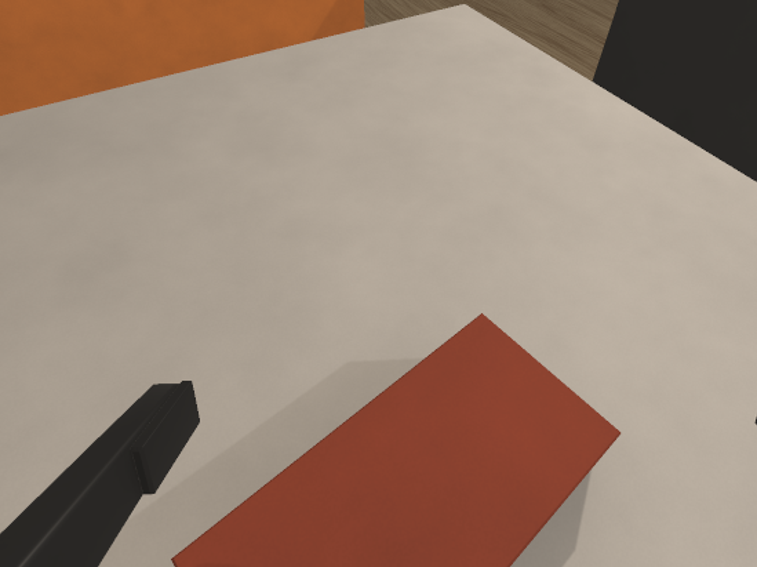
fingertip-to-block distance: 0.06 m
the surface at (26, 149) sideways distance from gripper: 0.23 m to the left
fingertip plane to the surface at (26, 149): 0.20 m
